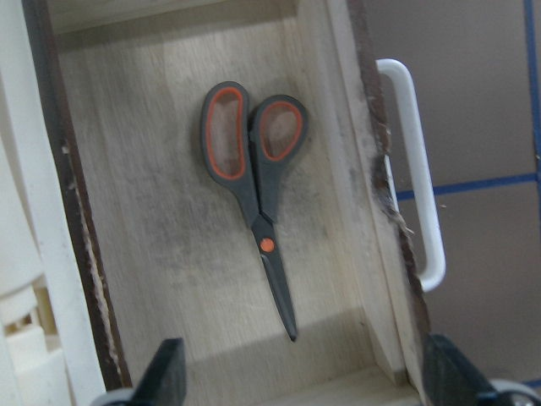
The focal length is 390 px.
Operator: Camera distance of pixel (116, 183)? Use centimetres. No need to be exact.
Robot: 28 cm
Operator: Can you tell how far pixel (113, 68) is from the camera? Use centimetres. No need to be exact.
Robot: 27 cm
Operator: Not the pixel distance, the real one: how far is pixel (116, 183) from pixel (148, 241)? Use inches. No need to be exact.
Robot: 2 in
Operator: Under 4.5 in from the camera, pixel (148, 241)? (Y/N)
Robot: N
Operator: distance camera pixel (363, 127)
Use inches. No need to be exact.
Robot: 10 in
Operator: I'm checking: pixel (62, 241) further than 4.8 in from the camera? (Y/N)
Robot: Y
